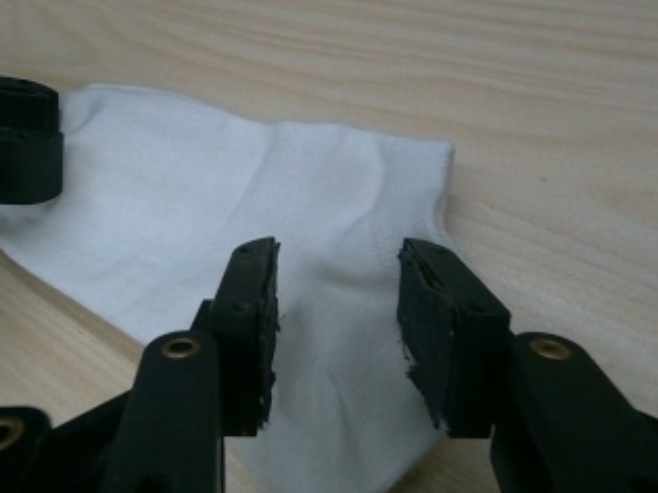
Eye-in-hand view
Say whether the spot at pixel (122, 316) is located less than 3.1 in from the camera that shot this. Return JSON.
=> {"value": false}
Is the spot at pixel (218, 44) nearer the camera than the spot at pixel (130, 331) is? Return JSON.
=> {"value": false}
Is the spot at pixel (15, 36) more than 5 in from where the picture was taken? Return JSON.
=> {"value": true}
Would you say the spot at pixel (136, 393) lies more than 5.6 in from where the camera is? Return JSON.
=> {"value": false}
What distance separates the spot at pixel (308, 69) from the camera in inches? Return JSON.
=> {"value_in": 6.5}
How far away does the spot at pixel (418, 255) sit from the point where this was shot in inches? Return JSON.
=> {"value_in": 3.5}
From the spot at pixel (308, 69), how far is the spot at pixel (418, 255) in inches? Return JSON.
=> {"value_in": 4.1}
